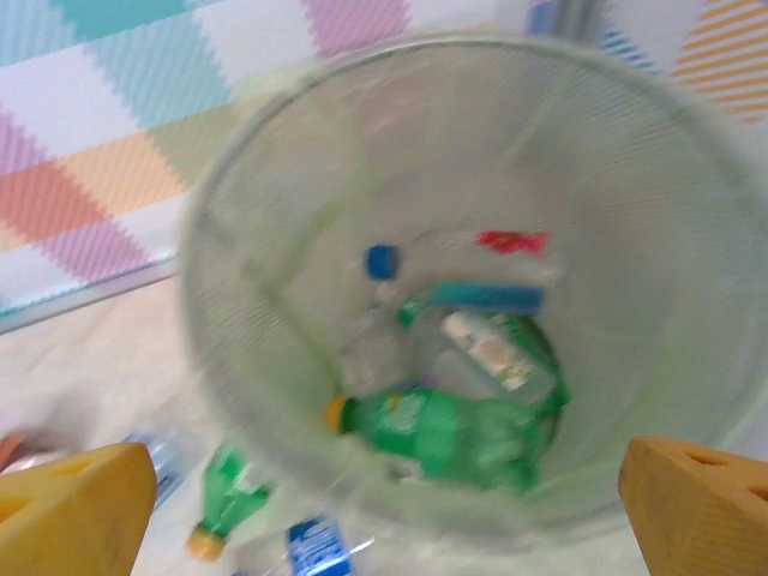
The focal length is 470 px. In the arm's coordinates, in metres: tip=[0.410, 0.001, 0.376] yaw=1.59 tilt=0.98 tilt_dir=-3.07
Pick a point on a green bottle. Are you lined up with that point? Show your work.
Green bottle: at (478, 443)
Going straight down, the gripper lands at: (405, 506)
Error right in the image ≈ 0.042 m
Error up in the image ≈ 0.047 m
Image right, in the arm's axes = (cos(yaw), sin(yaw)) = (cos(1.59), sin(1.59)) = (-0.019, 1.000)
Image up, in the arm's axes = (-sin(yaw), cos(yaw)) = (-1.000, -0.019)
Move = error right × image right + error up × image up = 0.042 × (-0.019, 1.000) + 0.047 × (-1.000, -0.019) = (-0.048, 0.041) m
Target = tip + move = (0.410, 0.001) + (-0.048, 0.041) = (0.362, 0.042) m
Distance to move = √((-0.048)² + 0.041²) = 0.063 m
Lined up (within 0.02 m)? 0.063 ≥ 0.02, so no
